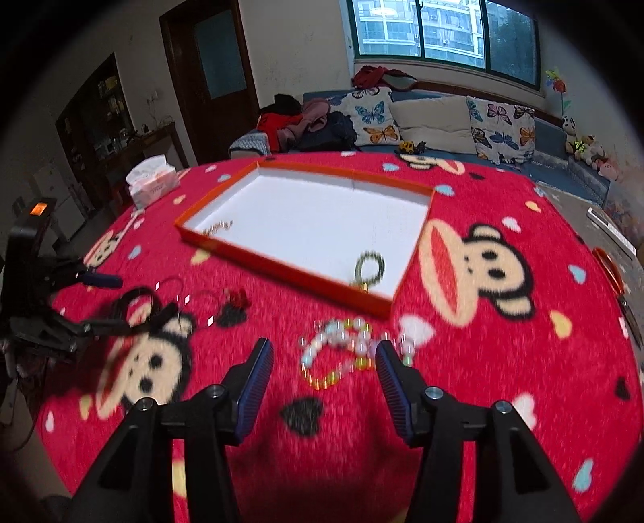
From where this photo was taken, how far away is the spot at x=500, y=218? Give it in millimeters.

270

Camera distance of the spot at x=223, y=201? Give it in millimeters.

365

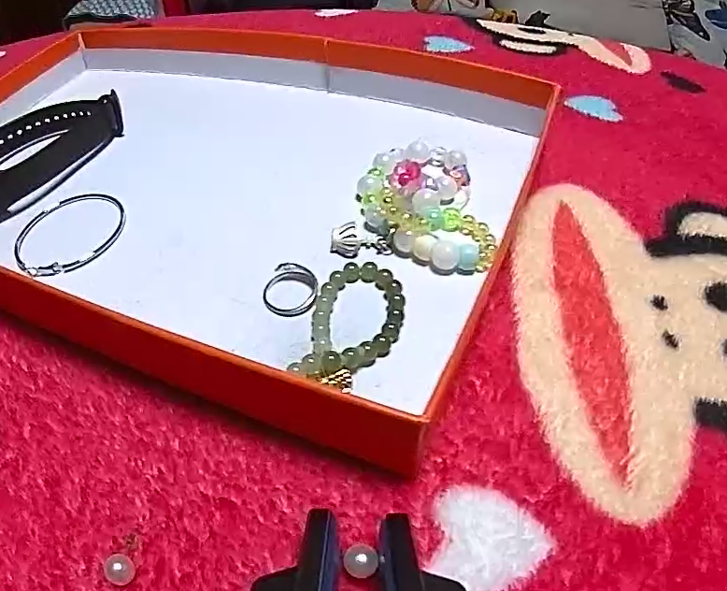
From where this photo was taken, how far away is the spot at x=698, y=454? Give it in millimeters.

143

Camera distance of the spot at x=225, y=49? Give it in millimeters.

298

